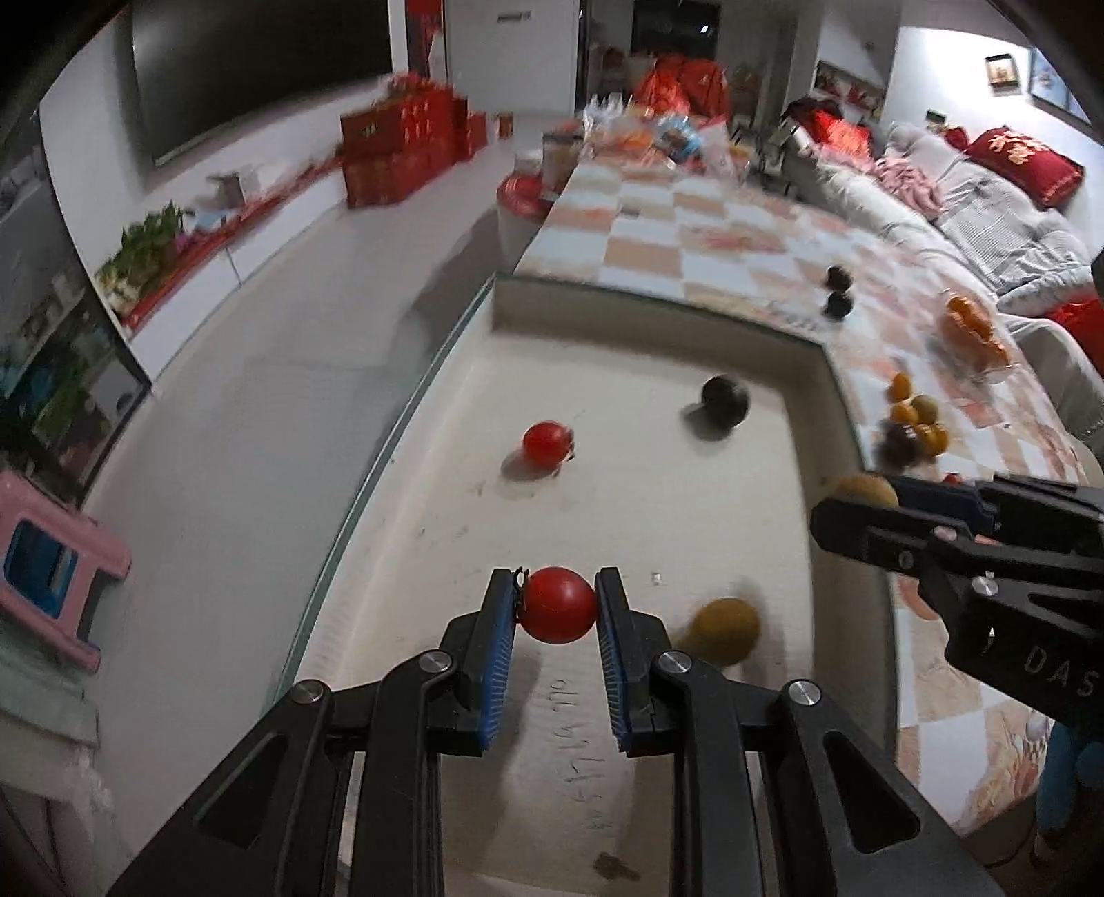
To get the red tomato at (557, 611) to the cherry tomato at (550, 444), which way does it have to go in the frame: down or up?
Answer:
up
Is the red tomato at (557, 611) farther from the camera than the cherry tomato at (550, 444)? Answer farther if so, closer if not.
Answer:
closer
At a 0.01 m opening, is the cherry tomato at (550, 444) narrow enough for the gripper fingers? Return a boolean.
Answer:
false
